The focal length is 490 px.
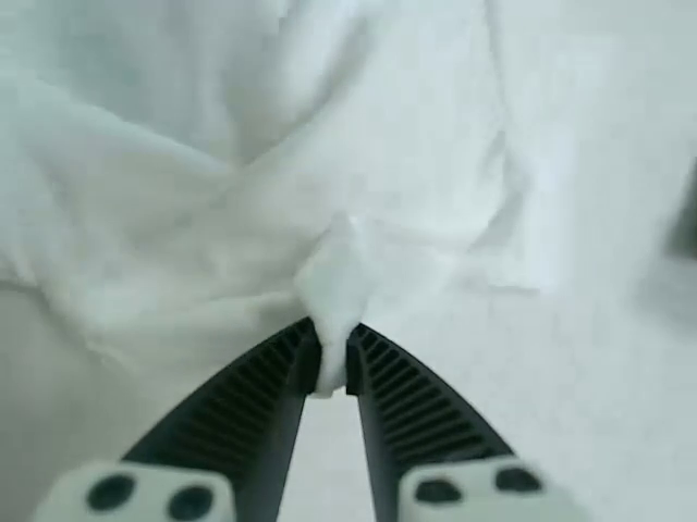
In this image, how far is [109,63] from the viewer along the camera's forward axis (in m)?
0.175

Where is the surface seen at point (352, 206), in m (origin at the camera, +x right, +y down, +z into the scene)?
(-0.003, -0.020, 0.176)

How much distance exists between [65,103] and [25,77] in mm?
17

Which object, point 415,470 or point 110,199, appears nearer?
point 415,470

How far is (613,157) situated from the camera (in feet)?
0.593

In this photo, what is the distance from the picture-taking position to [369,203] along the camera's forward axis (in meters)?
0.176

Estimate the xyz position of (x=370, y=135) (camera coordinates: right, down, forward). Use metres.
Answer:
(0.004, -0.046, 0.177)

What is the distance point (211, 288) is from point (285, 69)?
8.3 centimetres

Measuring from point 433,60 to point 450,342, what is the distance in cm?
10.3

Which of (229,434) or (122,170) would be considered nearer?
(229,434)

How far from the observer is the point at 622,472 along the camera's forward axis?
0.179 meters

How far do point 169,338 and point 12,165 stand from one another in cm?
8.3

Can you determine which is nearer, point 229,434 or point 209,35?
point 229,434

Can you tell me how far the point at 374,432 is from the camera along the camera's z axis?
0.316 ft

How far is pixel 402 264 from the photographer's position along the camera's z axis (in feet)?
0.574

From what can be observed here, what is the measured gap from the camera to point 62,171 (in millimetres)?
171

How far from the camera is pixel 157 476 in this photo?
0.074 meters

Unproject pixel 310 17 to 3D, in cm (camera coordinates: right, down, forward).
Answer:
(-1.8, -8.8, 17.8)

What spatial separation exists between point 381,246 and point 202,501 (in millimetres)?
115

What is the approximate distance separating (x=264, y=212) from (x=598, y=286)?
12.3 centimetres

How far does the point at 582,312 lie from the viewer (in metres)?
0.179
